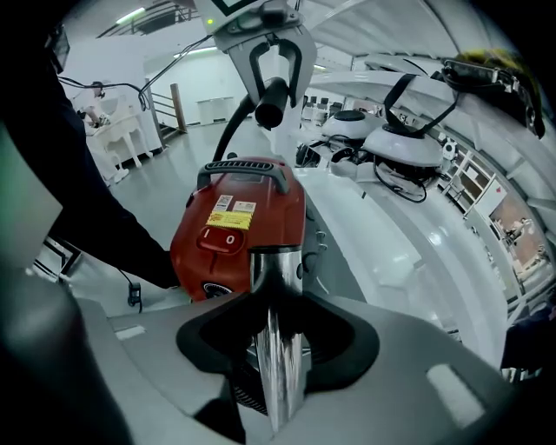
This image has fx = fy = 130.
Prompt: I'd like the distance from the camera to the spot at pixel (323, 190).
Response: 115.1 cm.

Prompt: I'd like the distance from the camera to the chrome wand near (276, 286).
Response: 8.1 cm.

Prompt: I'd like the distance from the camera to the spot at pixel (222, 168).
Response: 16.9 cm.

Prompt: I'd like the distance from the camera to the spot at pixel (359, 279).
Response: 62.2 cm.

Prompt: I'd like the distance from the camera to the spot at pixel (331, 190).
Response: 115.7 cm.

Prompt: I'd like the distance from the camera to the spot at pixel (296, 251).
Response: 8.9 cm.

